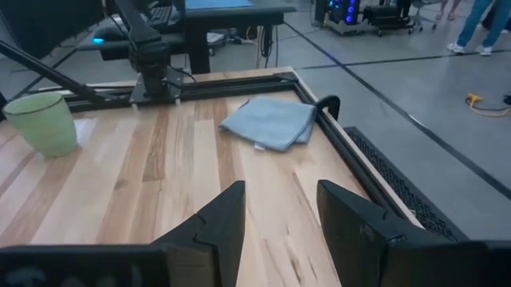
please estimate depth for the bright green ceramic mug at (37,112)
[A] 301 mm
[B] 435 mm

[B]

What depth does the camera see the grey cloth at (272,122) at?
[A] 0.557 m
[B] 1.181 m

[A]

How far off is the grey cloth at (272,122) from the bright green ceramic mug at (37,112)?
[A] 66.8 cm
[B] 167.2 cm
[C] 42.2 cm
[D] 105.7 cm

[C]

